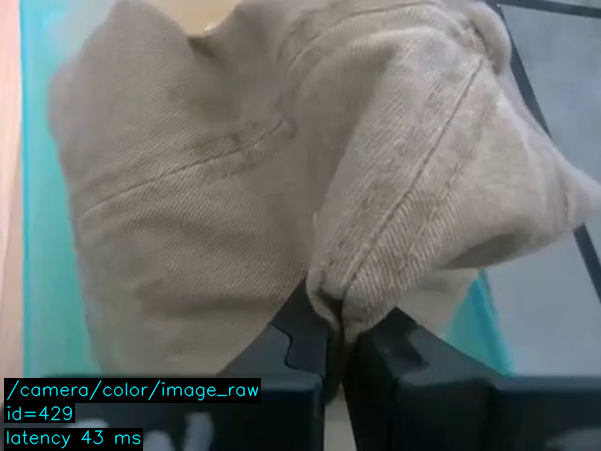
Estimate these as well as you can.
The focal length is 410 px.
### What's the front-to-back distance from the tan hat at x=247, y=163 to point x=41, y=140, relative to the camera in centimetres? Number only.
9.9

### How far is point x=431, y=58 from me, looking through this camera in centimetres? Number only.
8.9

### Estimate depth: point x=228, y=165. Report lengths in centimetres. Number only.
12.1

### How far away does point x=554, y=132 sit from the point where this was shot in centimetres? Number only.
165.1

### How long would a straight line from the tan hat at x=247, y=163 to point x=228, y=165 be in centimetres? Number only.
0.6

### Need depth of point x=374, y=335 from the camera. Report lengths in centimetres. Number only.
7.0

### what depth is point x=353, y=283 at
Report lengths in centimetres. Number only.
7.8

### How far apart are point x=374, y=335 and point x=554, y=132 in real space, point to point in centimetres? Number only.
190.8

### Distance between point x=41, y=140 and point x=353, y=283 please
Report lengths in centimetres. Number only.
21.7

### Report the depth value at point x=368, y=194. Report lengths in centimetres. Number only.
8.2

